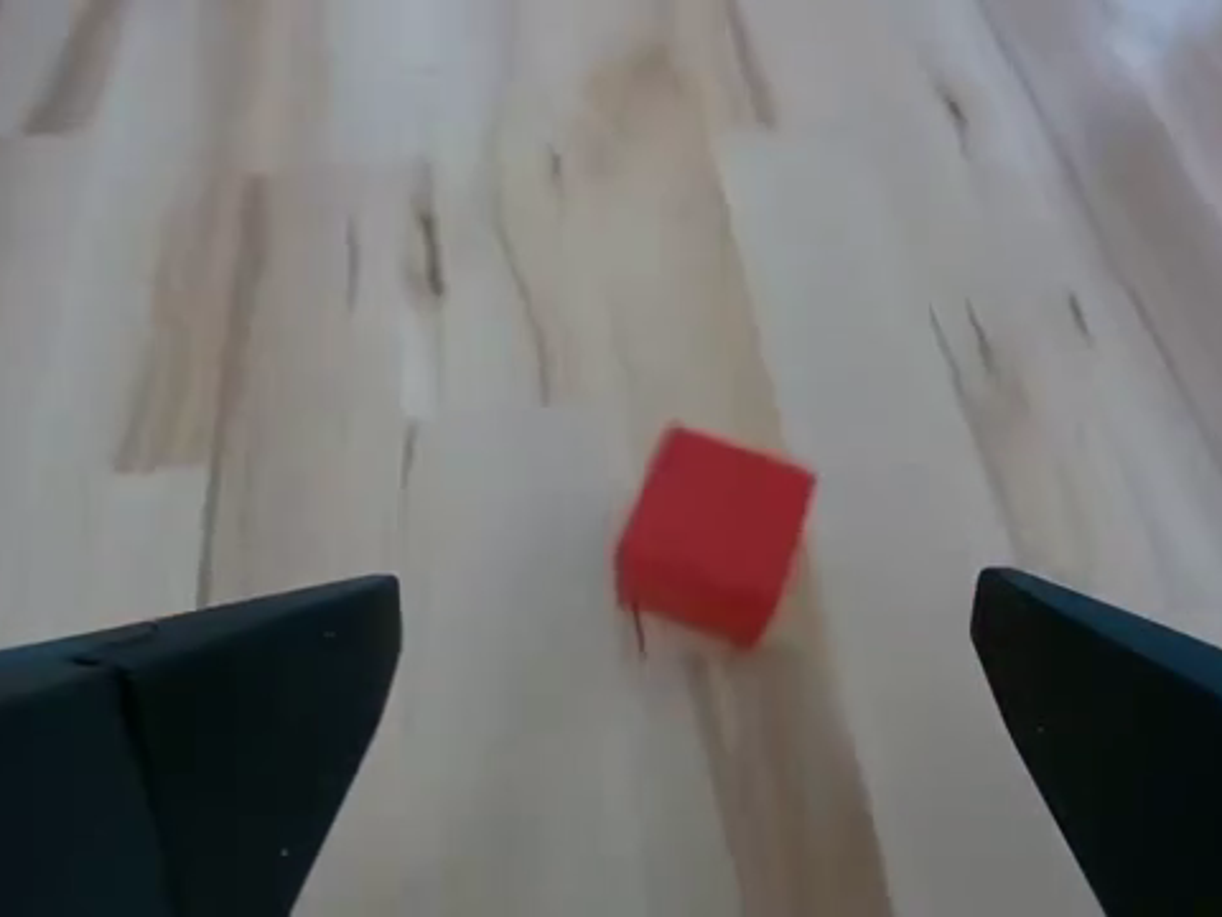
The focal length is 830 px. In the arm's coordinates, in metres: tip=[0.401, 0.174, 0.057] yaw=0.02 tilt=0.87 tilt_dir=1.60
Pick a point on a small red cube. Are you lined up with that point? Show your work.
Small red cube: at (716, 533)
Spot straight below the gripper: (670, 716)
Offset right in the image ≈ 0.009 m
Offset up in the image ≈ 0.028 m
Image right, in the arm's axes = (cos(yaw), sin(yaw)) = (cos(0.02), sin(0.02)) = (1.000, 0.020)
Image up, in the arm's axes = (-sin(yaw), cos(yaw)) = (-0.020, 1.000)
Move = offset right * image right + offset up * image up = 0.009 * (1.000, 0.020) + 0.028 * (-0.020, 1.000) = (0.008, 0.028) m
Goal = tip + move = (0.401, 0.174) + (0.008, 0.028) = (0.409, 0.202) m
Length of the move = sqrt(0.008^2 + 0.028^2) = 0.029 m
Lined up (within 0.02 m)? 0.029 >= 0.02, so no
